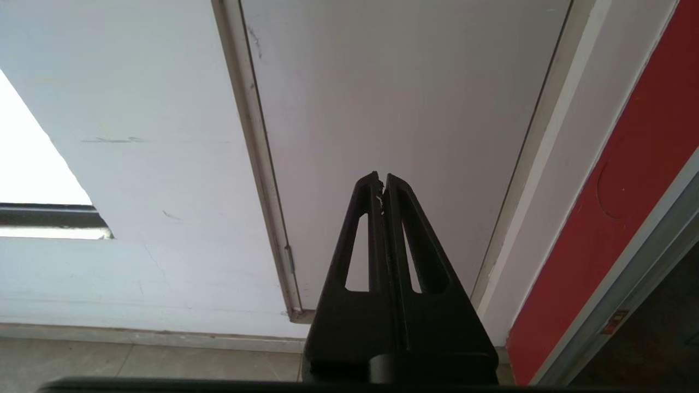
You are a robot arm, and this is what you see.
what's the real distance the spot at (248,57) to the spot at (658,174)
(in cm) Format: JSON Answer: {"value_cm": 65.6}
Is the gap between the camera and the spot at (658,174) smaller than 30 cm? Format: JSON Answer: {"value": false}
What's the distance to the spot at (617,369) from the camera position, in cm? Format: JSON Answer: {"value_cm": 78.1}
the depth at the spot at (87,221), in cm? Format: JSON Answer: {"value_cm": 91.0}
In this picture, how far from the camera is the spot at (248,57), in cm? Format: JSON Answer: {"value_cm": 60.3}
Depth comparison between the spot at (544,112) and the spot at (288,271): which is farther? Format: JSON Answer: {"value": "spot at (288,271)"}
